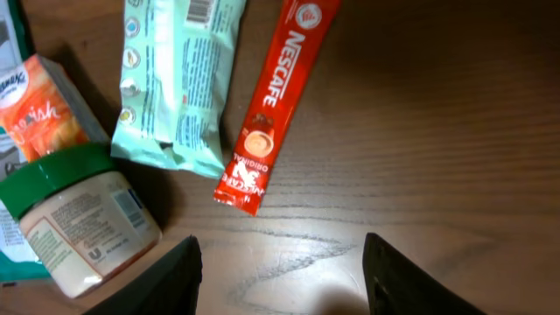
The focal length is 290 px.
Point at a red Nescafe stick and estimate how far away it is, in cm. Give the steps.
Location: (276, 104)
Edges: (255, 91), (295, 107)
Span in the image = √((295 − 255)² + (107 − 91)²) = 43 px
Actual span ≈ 2.7 cm
Distance from the camera = focal length × actual span / span in the image = 290 × 2.7 / 43 = 18.2 cm
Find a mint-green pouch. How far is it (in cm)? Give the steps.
Location: (175, 79)
Edges: (121, 74), (228, 89)
Span in the image = √((228 − 121)² + (89 − 74)²) = 108 px
Actual span ≈ 6.9 cm
Distance from the camera = focal length × actual span / span in the image = 290 × 6.9 / 108 = 18.5 cm
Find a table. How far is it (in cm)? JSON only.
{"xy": [455, 131], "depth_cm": 17.1}
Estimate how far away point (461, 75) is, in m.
0.166
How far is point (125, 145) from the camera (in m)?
0.194
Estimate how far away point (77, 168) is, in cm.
17.8
